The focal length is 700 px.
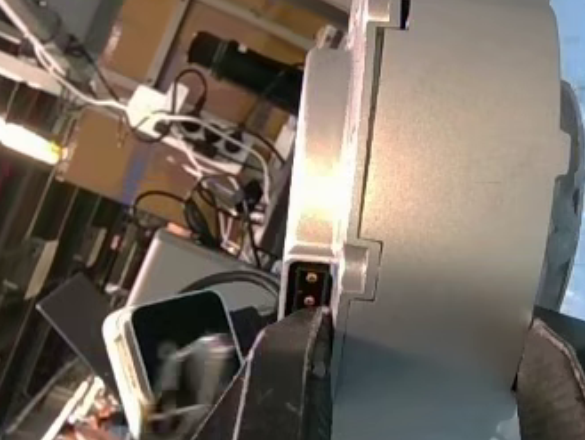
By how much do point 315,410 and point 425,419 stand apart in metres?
0.033

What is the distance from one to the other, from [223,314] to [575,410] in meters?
0.207

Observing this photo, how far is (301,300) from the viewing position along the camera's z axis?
10.8 cm

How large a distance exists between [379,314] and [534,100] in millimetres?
34

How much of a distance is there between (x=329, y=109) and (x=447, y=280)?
1.21 inches

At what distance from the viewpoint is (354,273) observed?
8.9cm

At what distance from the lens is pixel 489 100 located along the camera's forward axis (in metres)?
0.090

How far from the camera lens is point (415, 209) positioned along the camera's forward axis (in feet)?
0.291

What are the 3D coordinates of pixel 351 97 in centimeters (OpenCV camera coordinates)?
(0.9, -1.7, 9.9)

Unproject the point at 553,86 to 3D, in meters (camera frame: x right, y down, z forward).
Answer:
(0.034, -0.017, 0.090)

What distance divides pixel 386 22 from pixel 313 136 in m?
0.019

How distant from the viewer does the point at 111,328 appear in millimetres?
264

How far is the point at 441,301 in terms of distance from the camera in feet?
0.295

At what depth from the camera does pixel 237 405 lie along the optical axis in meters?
0.074

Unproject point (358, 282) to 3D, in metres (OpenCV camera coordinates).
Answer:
(0.009, 0.008, 0.090)

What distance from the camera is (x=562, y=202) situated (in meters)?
0.094

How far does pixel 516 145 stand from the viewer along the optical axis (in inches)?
3.46

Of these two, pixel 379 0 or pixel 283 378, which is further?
pixel 379 0

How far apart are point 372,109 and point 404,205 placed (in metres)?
0.014
